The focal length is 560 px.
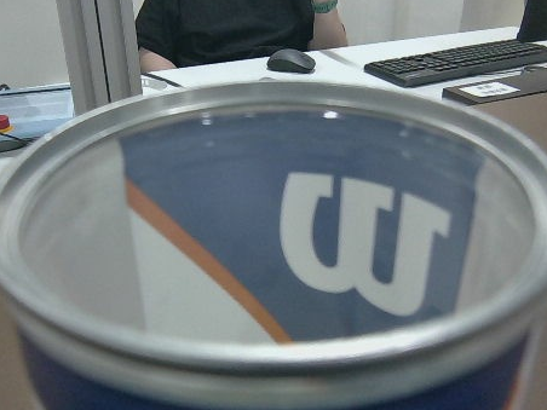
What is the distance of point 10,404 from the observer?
0.307m

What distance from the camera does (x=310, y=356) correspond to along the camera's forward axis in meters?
0.102

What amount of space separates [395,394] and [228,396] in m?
0.034

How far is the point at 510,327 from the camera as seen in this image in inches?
5.67

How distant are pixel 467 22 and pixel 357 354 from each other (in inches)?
94.10

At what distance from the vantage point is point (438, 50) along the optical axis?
1347mm

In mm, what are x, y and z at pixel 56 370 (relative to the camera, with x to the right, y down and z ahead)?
(-44, 33, 112)

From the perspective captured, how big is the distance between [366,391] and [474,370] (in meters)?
0.034

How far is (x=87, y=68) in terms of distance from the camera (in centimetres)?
48.4

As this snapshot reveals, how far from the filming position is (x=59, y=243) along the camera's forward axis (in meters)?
0.163

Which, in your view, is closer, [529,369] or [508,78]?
[529,369]

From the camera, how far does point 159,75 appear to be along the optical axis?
119.1 centimetres

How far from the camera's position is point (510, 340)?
0.478ft

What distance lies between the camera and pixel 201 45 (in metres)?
1.473

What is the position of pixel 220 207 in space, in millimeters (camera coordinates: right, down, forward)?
(-19, 1, 198)

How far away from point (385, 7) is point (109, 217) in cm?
255.2

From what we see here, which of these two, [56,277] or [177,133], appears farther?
[177,133]

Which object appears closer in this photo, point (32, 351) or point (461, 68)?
point (32, 351)

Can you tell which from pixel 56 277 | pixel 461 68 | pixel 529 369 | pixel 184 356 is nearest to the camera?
pixel 184 356

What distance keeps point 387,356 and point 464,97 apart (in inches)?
32.31

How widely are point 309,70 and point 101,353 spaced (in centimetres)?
115.1

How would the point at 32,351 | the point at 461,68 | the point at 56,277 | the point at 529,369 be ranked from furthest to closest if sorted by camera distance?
the point at 461,68 → the point at 529,369 → the point at 56,277 → the point at 32,351

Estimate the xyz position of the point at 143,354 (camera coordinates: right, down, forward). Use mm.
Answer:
(-23, 27, 100)
